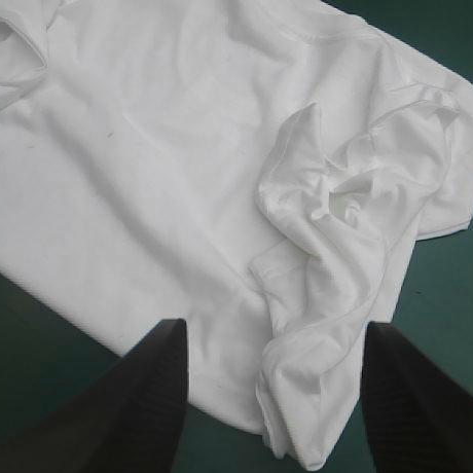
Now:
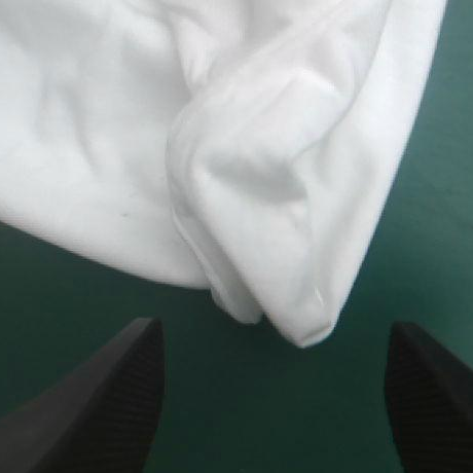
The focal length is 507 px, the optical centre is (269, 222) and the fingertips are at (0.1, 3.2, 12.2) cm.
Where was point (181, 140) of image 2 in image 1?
[270, 356]
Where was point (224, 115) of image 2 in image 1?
[292, 349]
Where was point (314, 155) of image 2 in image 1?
[326, 374]
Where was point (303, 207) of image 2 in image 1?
[318, 398]
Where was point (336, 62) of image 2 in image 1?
[342, 337]
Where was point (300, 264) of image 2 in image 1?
[312, 426]
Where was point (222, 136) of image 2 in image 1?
[291, 359]
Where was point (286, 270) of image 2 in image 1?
[306, 427]
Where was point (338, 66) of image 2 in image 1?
[343, 339]
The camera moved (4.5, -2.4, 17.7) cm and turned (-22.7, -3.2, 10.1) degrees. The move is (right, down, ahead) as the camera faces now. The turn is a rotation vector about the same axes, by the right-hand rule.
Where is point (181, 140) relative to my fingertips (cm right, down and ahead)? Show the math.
Same point in image 1: (270, 356)
Lens distortion: small
Corrected for the turn = (270, 356) rotated by (22.7, 3.2, -10.1) degrees = (304, 148)
Parallax in x = 304 - 181 = 123 px
Pixels from centre = 304 - 269 = 35 px
Depth = (focal length · move right - pixels from centre · move ahead) / parallax = (507 · 4.5 - 35 · 17.7) / 123 = (2281.5 - 619.5) / 123 = 1662 / 123 = 13.5 cm
Right of the camera = (x - centre x) · depth / focal length = (181 - 269) · 13.5 / 507 = -2.3 cm
Down from the camera = (y - centre y) · depth / focal length = (140 - 222) · 13.5 / 507 = -2.2 cm
Offset = (right, down, depth) - fingertips = (-2.3, -2.2, 13.5) - (0.1, 3.2, 12.2) = (-2.4, -5.4, 1.3) cm
Would closing now pinch that exact spot? no
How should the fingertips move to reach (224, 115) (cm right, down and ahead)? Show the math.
Same point in image 1: (292, 349)
Lens distortion: small
Corrected for the turn = (292, 349) rotated by (22.7, 3.2, -10.1) degrees = (324, 138)
Parallax in x = 324 - 224 = 100 px
Pixels from centre = 324 - 269 = 55 px
Depth = (focal length · move right - pixels from centre · move ahead) / parallax = (507 · 4.5 - 55 · 17.7) / 100 = (2281.5 - 973.5) / 100 = 1308 / 100 = 13.1 cm
Right of the camera = (x - centre x) · depth / focal length = (224 - 269) · 13.1 / 507 = -1.2 cm
Down from the camera = (y - centre y) · depth / focal length = (115 - 222) · 13.1 / 507 = -2.8 cm
Offset = (right, down, depth) - fingertips = (-1.2, -2.8, 13.1) - (0.1, 3.2, 12.2) = (-1.3, -6.0, 0.9) cm
Would closing now pinch that exact spot? no
